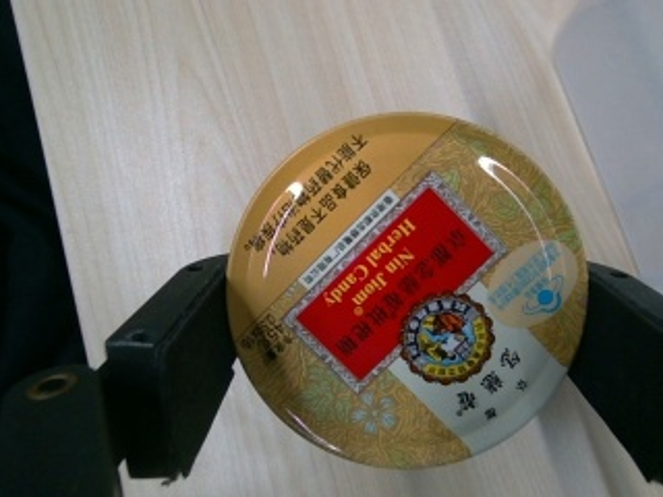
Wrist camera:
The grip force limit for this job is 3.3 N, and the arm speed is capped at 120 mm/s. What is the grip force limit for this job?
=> The grip force limit is 3.3 N.
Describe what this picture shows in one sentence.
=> A round gold tin of Nin Jiom Herbal Candy sits between two black gripper fingers above a light wood-grain surface.
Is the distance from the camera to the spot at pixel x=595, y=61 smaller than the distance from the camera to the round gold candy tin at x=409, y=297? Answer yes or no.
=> No.
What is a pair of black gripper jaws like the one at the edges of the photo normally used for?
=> It is used for grasping and holding objects.
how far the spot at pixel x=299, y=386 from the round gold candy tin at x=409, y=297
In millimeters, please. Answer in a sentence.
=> The distance separating the spot at pixel x=299, y=386 and the round gold candy tin at x=409, y=297 is roughly 27 mm.
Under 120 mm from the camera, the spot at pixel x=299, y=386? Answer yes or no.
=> Yes.
